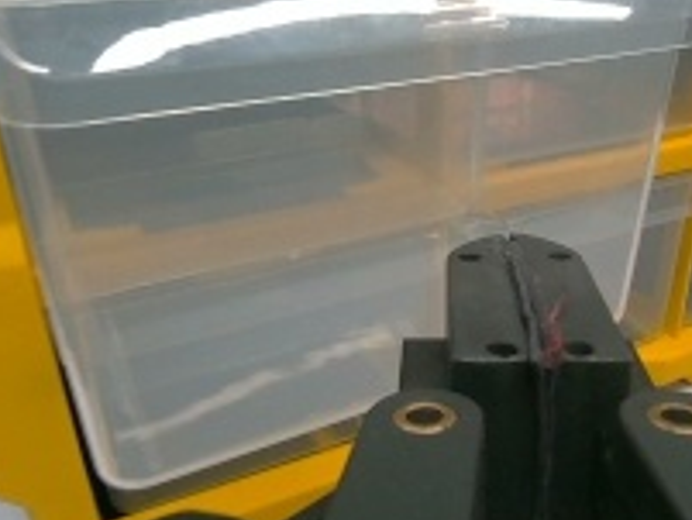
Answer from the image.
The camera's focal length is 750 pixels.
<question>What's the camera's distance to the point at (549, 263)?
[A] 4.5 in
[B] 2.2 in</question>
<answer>A</answer>
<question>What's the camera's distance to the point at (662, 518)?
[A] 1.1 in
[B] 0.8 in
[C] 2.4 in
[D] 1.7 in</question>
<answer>C</answer>
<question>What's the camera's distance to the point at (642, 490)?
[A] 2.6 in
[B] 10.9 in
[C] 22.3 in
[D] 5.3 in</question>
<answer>A</answer>
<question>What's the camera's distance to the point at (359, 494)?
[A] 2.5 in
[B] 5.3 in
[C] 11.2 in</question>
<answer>A</answer>
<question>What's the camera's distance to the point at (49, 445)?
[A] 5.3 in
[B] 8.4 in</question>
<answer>B</answer>
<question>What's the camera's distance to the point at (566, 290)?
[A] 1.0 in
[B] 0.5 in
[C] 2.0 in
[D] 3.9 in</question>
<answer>D</answer>
